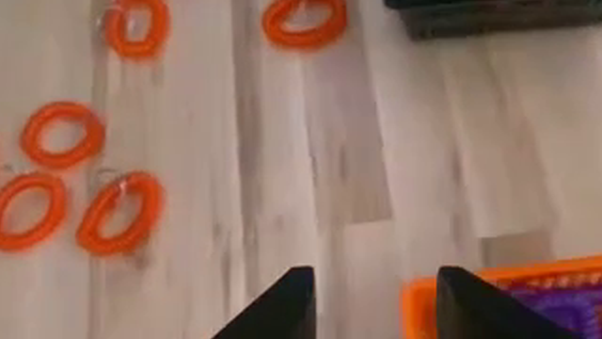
Which way, right or left, would I slide the gripper in a photo edit to move it away from the orange-red spring keychain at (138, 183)? -> right
Which direction, right or left, would you tug the orange-red spring keychain to get it nearer the middle of the image? -> right
